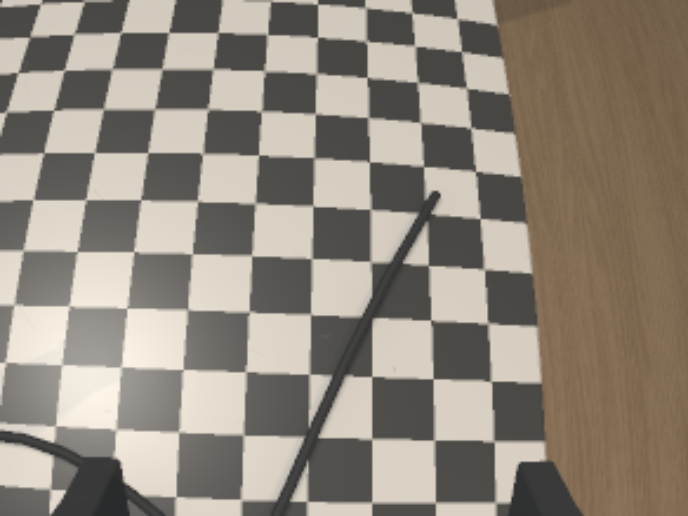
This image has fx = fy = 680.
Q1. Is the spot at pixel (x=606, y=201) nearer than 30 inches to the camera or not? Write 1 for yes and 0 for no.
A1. 0

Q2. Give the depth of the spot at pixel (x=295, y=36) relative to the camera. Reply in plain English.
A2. That's 16.6 inches.

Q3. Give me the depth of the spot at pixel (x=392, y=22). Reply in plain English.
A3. 17.2 inches or so.

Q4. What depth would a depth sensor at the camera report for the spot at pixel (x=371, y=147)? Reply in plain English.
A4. About 15.4 inches.

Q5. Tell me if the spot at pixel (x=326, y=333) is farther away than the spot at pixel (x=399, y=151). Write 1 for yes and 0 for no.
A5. 0

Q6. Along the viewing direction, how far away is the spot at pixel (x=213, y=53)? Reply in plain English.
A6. Roughly 16.1 inches from the viewpoint.

